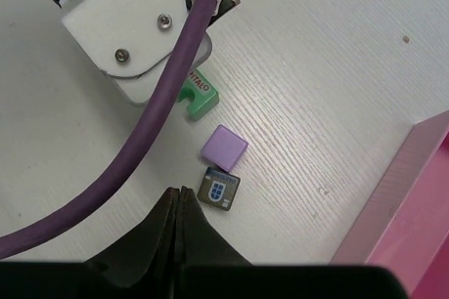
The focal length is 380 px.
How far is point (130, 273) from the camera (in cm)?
7.1
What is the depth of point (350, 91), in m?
0.344
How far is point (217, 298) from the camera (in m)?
0.032
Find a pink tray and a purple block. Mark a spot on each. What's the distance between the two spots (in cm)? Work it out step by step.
Pink tray: at (432, 223), depth ≈ 32.3 cm
Purple block: at (223, 149), depth ≈ 31.9 cm
Offset across the image ≈ 18.9 cm
Depth offset = 32.3 − 31.9 = 0.4 cm
Distance = √(offset across the image² + depth offset²) = √(18.9² + 0.4²) = 18.9 cm
